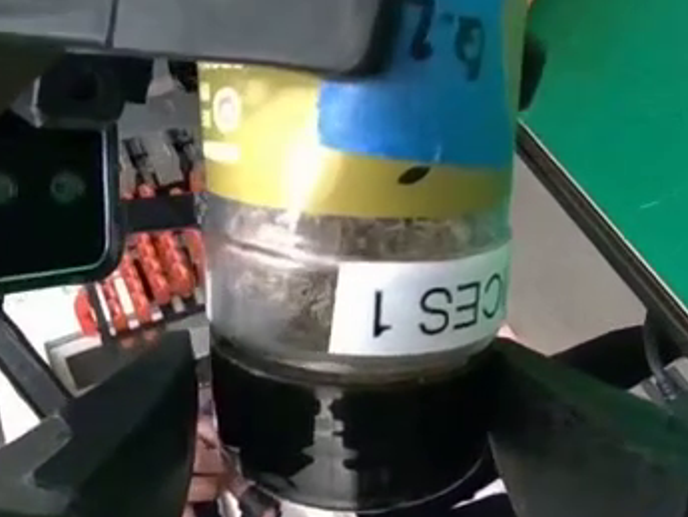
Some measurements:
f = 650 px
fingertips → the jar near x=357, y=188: 1.6 in.
